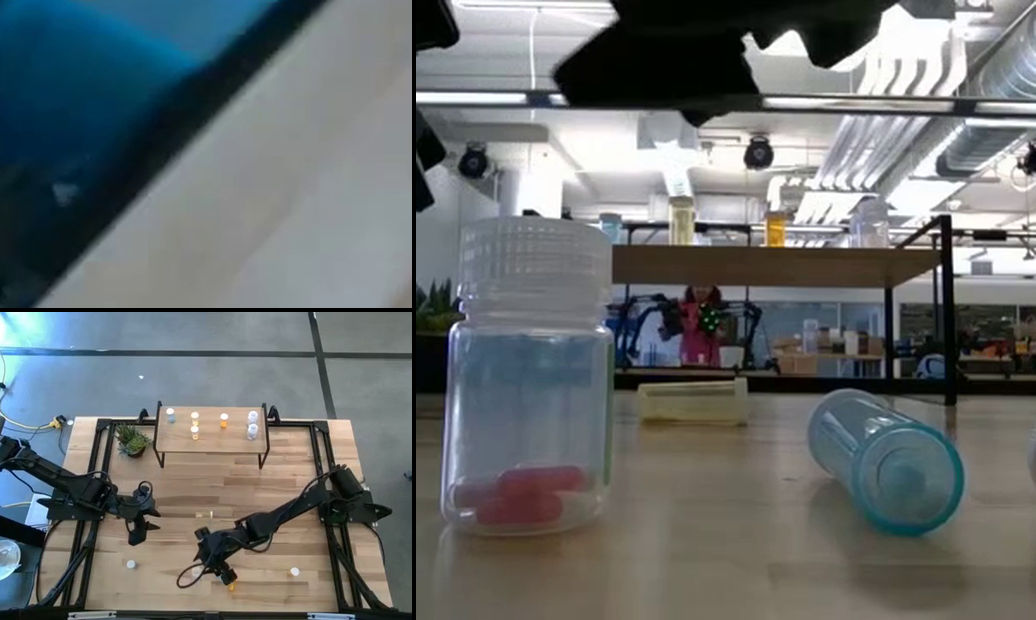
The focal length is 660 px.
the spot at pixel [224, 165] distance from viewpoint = 10.6 in
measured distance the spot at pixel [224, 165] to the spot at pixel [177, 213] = 1.1 in
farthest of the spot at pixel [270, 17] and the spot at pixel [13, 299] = The spot at pixel [270, 17]
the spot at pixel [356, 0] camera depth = 12.6 in
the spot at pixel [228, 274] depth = 9.4 in
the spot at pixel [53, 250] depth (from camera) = 9.8 in
